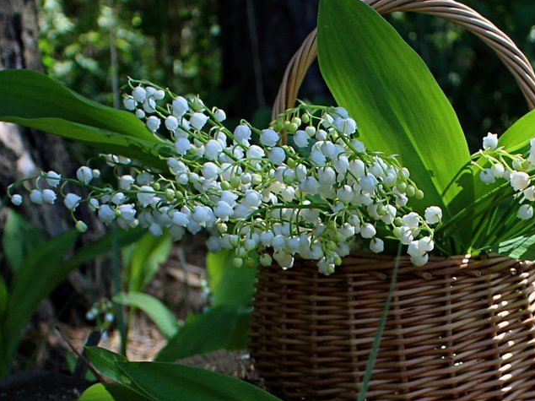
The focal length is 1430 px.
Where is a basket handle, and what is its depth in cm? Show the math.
Pixel: (420, 8)
Opposite edges: (293, 56), (510, 40)
Span in pixels = sqrt((510 - 293)**2 + (56 - 40)**2) = 218 px
Actual span ~ 9.5 cm
Distance from the camera = focal length * actual span / span in pixels = 1430 * 9.5 / 218 = 62.3 cm
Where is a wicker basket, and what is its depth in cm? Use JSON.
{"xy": [434, 312], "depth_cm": 61.2}
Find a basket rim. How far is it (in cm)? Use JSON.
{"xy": [407, 262], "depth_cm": 61.0}
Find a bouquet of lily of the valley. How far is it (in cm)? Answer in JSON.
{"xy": [370, 164], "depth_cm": 57.7}
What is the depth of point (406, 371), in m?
0.618
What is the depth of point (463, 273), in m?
0.615
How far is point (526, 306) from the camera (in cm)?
63.5
